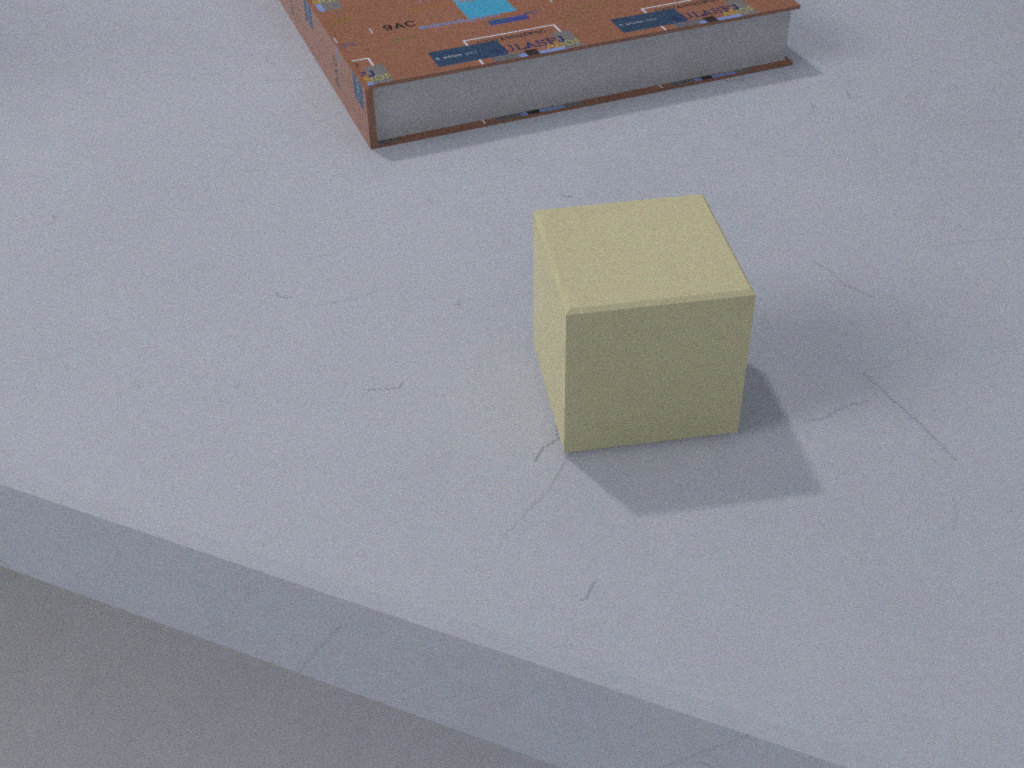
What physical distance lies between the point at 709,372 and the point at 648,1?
16.0 centimetres

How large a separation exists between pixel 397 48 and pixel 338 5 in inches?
1.31

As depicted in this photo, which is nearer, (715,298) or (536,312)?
(715,298)

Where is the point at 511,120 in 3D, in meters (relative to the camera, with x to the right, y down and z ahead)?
(0.000, -0.070, 0.333)

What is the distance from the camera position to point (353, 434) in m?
0.239

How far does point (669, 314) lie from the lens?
0.709 feet

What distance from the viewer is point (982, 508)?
0.726ft

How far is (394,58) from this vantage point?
32.3cm

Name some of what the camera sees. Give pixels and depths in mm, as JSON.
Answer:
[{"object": "cube", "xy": [639, 321], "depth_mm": 216}]

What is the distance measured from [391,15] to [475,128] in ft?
0.141

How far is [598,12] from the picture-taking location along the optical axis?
34.3cm

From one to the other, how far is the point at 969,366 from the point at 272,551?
141mm

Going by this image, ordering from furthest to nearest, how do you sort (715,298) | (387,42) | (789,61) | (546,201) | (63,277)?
(789,61) > (387,42) > (546,201) > (63,277) > (715,298)

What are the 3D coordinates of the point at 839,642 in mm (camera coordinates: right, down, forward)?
(52, 41, 199)

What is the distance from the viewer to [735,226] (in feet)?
0.959

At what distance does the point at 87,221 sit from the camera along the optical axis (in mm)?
298

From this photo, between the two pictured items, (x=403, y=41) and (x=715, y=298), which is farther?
(x=403, y=41)

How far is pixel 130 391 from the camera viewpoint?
25.0cm
